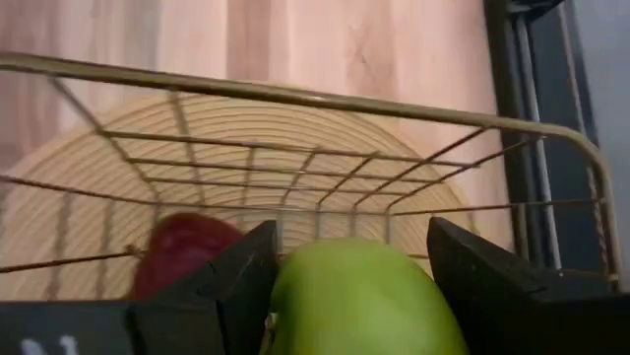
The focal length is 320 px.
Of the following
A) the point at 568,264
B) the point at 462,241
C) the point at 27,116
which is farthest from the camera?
the point at 568,264

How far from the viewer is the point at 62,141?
19.4 cm

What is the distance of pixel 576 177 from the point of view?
0.287 meters

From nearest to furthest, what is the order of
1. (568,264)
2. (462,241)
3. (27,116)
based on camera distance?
(462,241), (27,116), (568,264)

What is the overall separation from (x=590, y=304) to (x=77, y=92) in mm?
257

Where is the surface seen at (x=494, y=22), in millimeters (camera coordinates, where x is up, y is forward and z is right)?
(148, 299, 167)

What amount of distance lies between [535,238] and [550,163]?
0.233 ft

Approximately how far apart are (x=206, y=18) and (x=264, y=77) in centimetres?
6.0

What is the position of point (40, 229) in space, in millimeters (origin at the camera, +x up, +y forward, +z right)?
(-29, 182, -159)

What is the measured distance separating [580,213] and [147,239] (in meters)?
0.349

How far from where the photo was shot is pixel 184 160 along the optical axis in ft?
0.694

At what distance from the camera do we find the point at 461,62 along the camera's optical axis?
0.296 meters

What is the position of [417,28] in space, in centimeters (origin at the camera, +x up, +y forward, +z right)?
(13.7, 29.0, 9.1)

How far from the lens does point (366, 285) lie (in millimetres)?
78

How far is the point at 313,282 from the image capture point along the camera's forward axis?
0.082m

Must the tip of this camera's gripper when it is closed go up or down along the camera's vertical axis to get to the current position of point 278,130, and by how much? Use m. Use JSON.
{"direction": "up", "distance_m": 0.054}

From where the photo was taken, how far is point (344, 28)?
268 mm

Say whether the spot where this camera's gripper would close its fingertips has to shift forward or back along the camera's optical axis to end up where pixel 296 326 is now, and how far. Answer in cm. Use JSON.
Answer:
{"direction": "back", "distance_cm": 3.3}

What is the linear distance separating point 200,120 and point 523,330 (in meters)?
0.209

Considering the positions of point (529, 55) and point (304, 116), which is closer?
point (304, 116)

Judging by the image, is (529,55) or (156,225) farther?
(529,55)

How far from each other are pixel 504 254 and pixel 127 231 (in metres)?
0.199

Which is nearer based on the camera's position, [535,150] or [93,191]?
[93,191]

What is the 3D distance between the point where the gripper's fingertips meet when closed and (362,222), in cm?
13.0

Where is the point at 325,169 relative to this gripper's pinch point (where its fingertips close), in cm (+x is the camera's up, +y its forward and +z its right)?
(2.6, 12.8, -0.5)

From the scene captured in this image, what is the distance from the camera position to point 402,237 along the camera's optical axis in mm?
243

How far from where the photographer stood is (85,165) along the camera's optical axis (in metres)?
0.195
